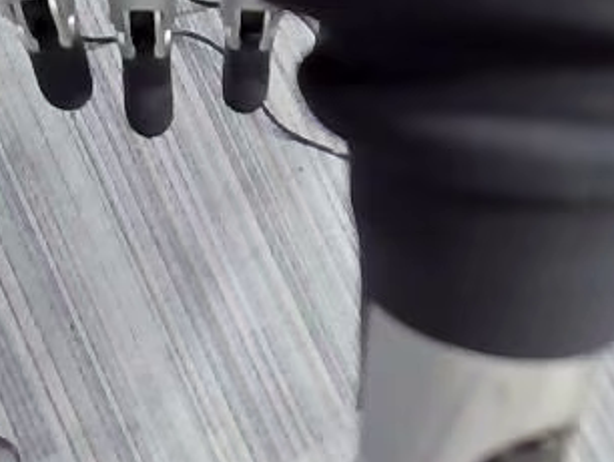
Input: What depth does the camera see point x=512, y=332 at? Use cm. A rough figure will do. Answer in a sentence.
Output: It's 7 centimetres away.
Input: In this picture, how far from the camera is point x=143, y=157? Use cm. A rough figure will do. Answer in a sentence.
Output: I'd say 63 centimetres.
Input: Depth to point x=237, y=294, please. Use cm. A rough figure will do. Tell me briefly.
Output: Roughly 64 centimetres from the viewpoint.
